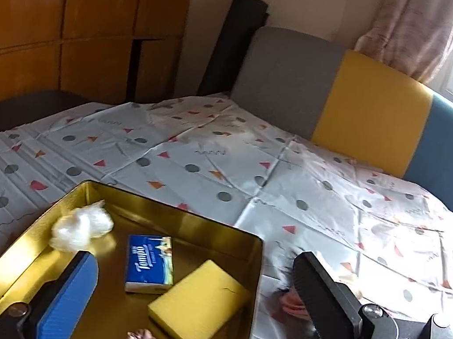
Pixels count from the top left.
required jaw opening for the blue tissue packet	2.1 inches.
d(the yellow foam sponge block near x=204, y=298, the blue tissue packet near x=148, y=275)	2.7 inches.
